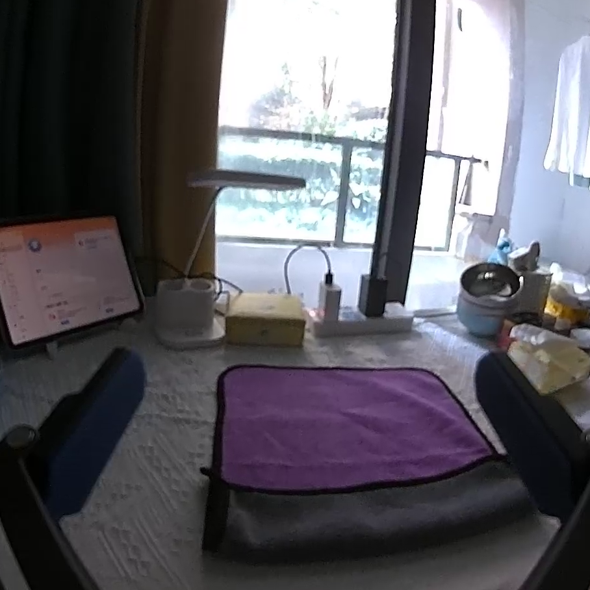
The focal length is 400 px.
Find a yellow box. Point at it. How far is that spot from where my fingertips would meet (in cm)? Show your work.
Where the fingertips would meet: pixel (304, 345), depth: about 13.1 cm
Yellow box: pixel (256, 319), depth: about 57.5 cm
Forward = object depth - fingertip depth = 57.5 - 13.1 = 44.4 cm
Right of the fingertips: about -7.1 cm
Down from the fingertips: about 7.9 cm
Total distance = sqrt(forward^2 + right^2 + down^2) = sqrt(44.4^2 + (-7.1)^2 + 7.9^2) = 45.7 cm
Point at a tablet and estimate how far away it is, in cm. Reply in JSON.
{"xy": [62, 277], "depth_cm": 49.4}
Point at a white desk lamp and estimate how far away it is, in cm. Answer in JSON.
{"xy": [184, 307], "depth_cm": 57.8}
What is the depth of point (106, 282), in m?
0.557
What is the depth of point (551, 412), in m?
0.071
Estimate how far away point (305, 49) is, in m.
0.744
